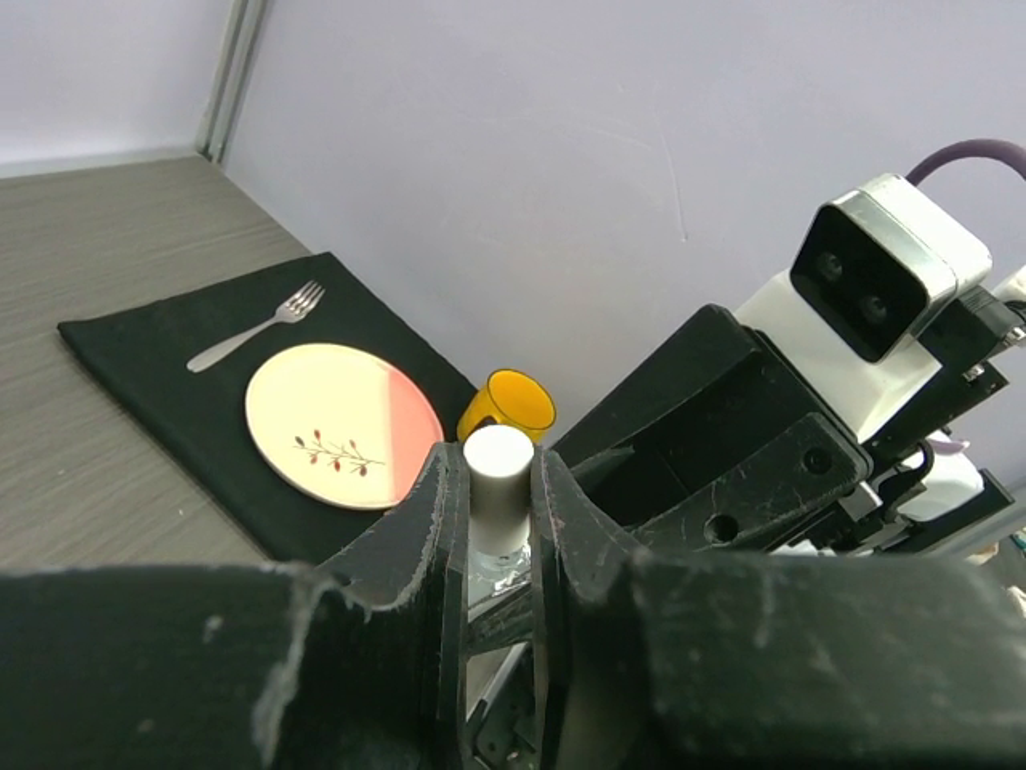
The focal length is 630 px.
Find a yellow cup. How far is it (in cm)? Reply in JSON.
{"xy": [510, 400], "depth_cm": 69.2}
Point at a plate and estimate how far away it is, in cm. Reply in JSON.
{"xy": [347, 429], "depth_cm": 64.4}
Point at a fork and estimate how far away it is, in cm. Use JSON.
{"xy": [305, 300], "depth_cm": 73.8}
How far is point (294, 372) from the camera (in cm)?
65.5
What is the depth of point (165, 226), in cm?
71.8
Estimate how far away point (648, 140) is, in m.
0.649
